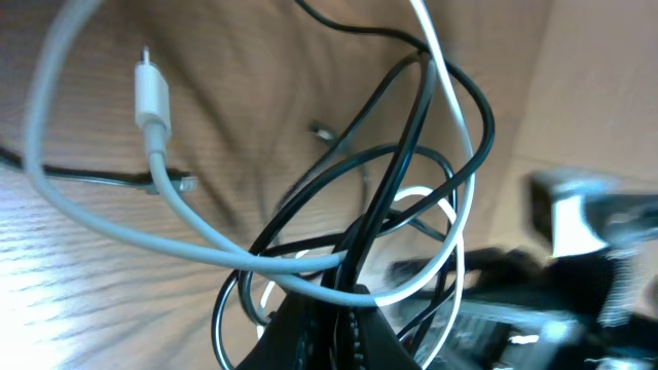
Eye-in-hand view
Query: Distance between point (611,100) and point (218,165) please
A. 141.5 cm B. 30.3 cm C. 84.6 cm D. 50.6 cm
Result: C
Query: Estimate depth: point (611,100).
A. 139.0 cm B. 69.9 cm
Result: B
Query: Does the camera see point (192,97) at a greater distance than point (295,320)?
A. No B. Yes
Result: B
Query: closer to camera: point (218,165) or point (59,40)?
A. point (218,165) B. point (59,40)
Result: B
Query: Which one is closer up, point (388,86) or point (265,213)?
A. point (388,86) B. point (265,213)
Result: B
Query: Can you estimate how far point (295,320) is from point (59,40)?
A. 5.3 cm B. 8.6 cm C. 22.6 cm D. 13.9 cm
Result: D
